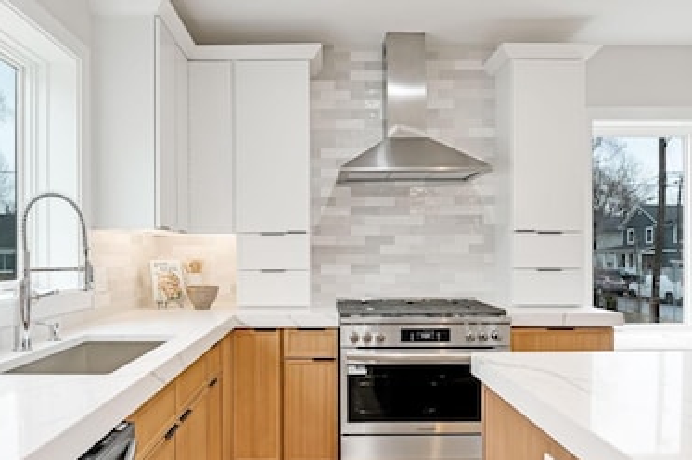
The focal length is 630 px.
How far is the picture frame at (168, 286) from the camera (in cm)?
364.1
